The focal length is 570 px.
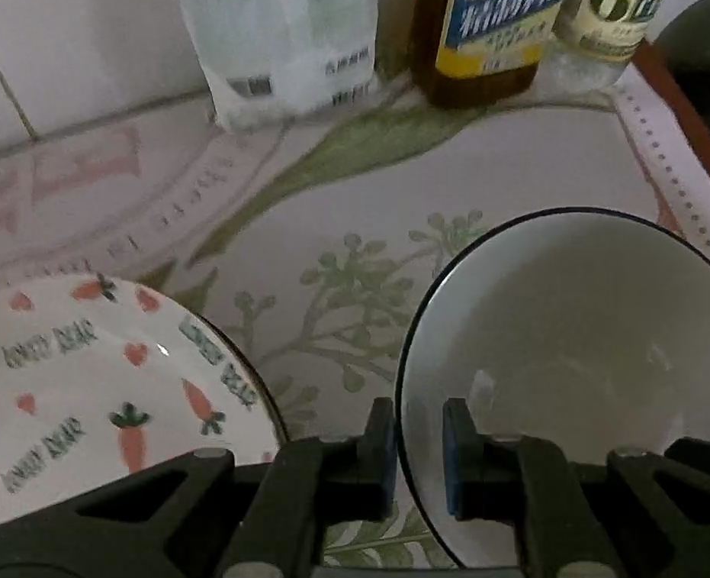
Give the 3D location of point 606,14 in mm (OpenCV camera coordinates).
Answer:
(145, -165, 293)

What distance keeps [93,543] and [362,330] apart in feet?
0.729

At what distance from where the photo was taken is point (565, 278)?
6.66 inches

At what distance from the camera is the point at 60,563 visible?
0.062 meters

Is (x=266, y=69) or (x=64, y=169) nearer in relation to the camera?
(x=266, y=69)

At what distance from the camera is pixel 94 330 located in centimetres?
25.1

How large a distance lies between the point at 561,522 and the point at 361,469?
39 mm

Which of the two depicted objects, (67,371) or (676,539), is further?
(67,371)

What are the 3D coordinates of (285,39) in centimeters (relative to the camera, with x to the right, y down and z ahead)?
(-3.8, -12.6, 27.5)

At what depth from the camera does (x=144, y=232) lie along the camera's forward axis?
305 mm

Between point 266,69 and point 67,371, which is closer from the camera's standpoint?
point 67,371

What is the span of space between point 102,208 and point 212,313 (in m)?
0.099

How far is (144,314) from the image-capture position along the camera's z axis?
0.245m

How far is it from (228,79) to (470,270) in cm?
18.9

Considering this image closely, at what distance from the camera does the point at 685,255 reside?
6.10 inches

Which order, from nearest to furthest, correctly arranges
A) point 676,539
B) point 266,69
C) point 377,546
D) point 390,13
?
point 676,539 < point 377,546 < point 266,69 < point 390,13

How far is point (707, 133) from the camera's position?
1.129ft

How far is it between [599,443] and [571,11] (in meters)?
0.266

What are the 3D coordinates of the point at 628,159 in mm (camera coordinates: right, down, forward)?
(171, -83, 331)

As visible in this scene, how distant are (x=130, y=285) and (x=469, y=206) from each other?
0.183 meters

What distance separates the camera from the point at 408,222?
0.309 meters

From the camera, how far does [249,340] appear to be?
282 millimetres

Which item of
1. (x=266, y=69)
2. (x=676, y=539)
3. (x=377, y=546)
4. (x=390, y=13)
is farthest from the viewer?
(x=390, y=13)
